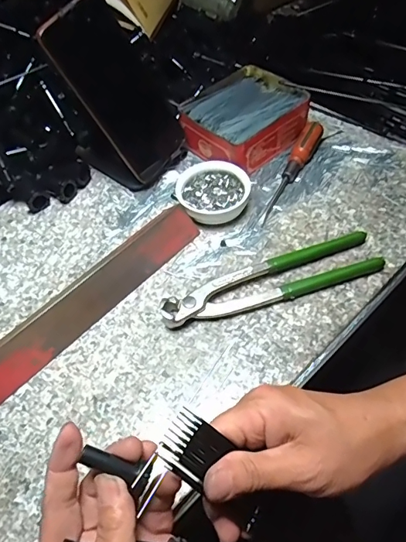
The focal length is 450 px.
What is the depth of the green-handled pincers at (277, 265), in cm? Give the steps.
Edge pixels: (165, 324), (382, 257)
Physical size across the view ~ 19.8 cm
Apparent size = sqrt((382 - 165)**2 + (324 - 257)**2) = 227 px
Depth = focal length * physical size / apparent size = 450 * 19.8 / 227 = 39.3 cm
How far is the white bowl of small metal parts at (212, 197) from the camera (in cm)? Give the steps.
Edge pixels: (173, 193), (250, 192)
Physical size across the view ~ 7.7 cm
Apparent size = sqrt((250 - 173)**2 + (193 - 192)**2) = 77 px
Depth = focal length * physical size / apparent size = 450 * 7.7 / 77 = 45.0 cm
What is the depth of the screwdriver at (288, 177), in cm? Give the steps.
Edge pixels: (320, 122), (259, 225)
Physical size across the view ~ 12.5 cm
Apparent size = sqrt((320 - 259)**2 + (225 - 122)**2) = 120 px
Depth = focal length * physical size / apparent size = 450 * 12.5 / 120 = 46.9 cm
